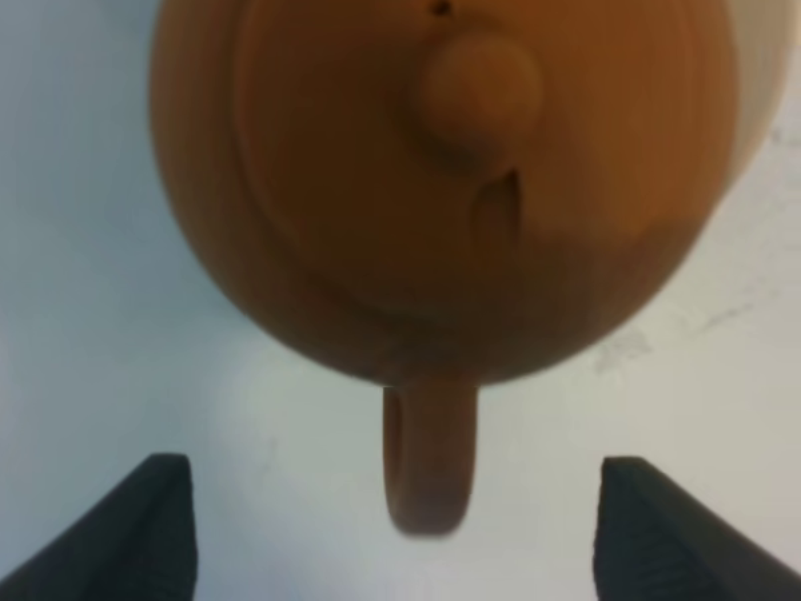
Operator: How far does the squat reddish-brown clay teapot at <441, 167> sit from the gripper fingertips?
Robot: 5 cm.
